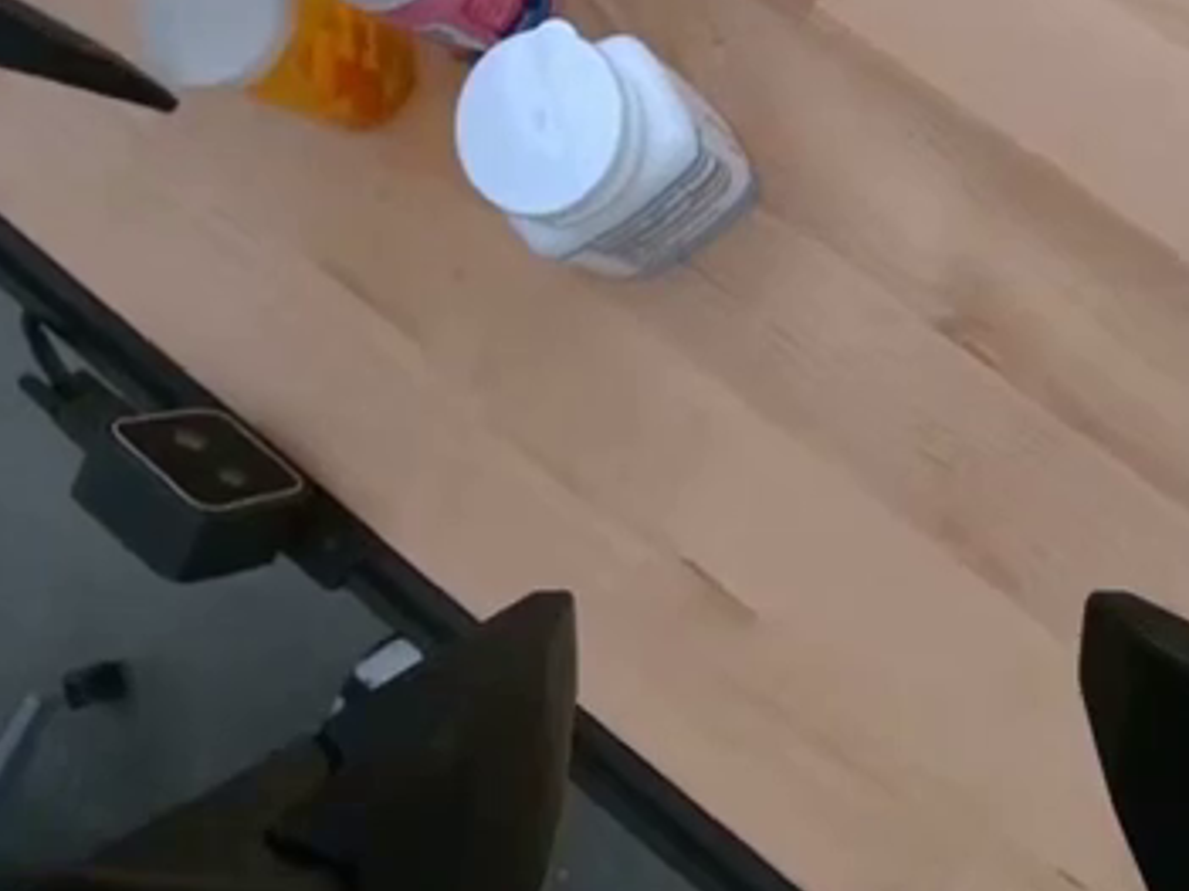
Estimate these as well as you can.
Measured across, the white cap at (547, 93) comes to 3.9 cm.
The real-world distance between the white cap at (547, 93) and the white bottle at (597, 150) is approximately 1.7 cm.
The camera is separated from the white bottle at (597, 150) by 22.9 cm.
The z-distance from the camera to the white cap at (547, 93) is 23.1 cm.
